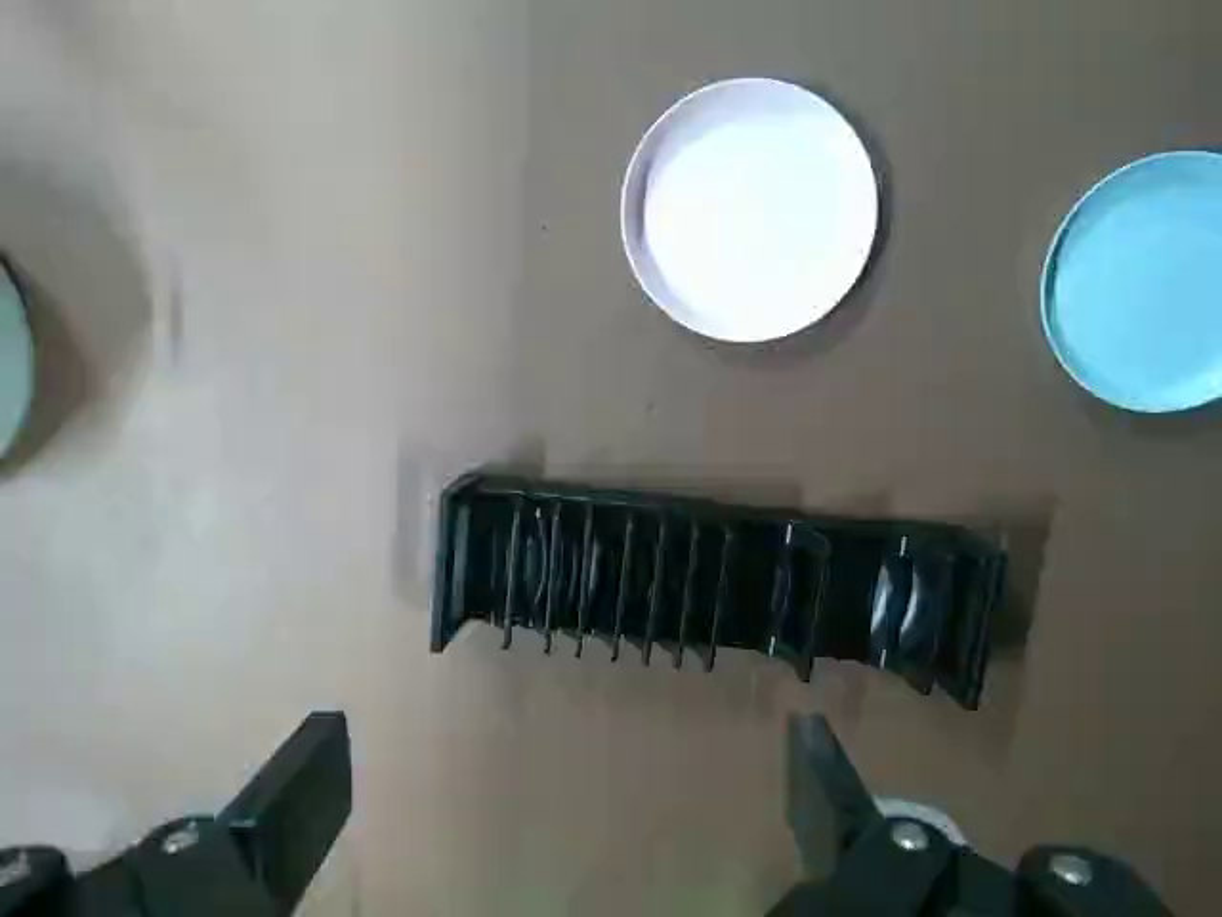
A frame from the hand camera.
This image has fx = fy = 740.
Query: Do you know how wide the round white plate @ <749, 201> is, in m? Reply in plain English.
Result: Around 0.188 m, I'd say.
Query: the depth at the round white plate @ <749, 201>, in m? Reply in plain English.
Result: Around 0.550 m.
Query: In three-dimensional space, how far apart are the blue plate @ <1131, 291> and the round white plate @ <749, 201>, in m? Reply in plain English.
Result: Best guess: 0.295 m.
Query: Depth reading at the blue plate @ <1131, 291>, in m? Reply in plain English.
Result: I'd estimate 0.551 m.
